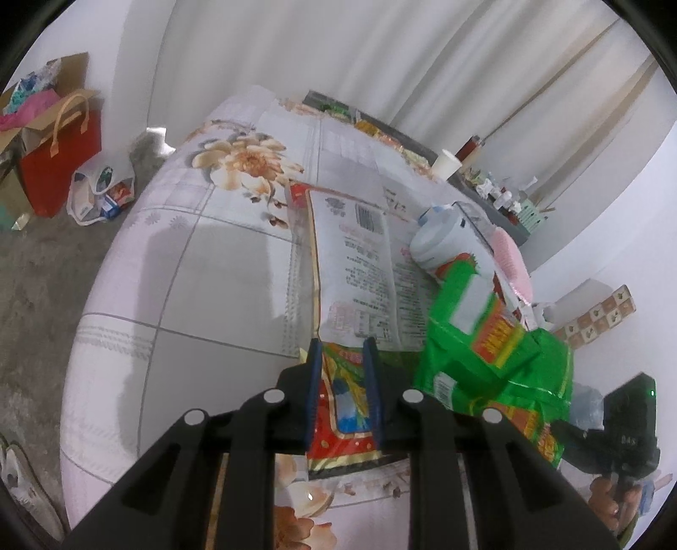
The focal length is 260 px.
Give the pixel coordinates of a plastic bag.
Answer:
(102, 191)

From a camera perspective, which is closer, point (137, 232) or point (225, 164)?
point (137, 232)

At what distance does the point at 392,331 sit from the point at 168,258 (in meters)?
0.172

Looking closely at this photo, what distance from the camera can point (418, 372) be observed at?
18.2 cm

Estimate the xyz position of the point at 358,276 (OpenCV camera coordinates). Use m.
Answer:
(0.014, -0.007, 0.192)

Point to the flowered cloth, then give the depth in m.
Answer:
[191, 288], 0.147 m

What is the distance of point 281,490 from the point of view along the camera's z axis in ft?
0.347

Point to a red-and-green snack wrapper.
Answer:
(343, 419)

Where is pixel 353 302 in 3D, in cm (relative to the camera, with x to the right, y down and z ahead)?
(1.0, 1.1, 17.9)

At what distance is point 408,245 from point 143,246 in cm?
25.3

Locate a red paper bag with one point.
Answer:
(59, 157)

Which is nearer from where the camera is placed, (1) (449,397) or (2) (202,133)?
(1) (449,397)

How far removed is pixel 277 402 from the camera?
2.96 inches

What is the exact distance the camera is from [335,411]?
0.125 metres

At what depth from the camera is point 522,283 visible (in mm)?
282

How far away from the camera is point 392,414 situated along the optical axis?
7.4 centimetres

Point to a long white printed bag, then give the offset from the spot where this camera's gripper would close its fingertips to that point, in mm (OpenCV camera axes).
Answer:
[360, 271], offset (16, -45, 66)

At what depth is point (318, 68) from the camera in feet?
2.158

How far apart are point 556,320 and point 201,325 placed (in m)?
1.859

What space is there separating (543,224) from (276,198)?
146.0 cm

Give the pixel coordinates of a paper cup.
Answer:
[444, 163]

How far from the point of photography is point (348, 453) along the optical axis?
118mm

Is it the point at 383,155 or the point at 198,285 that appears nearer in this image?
the point at 198,285
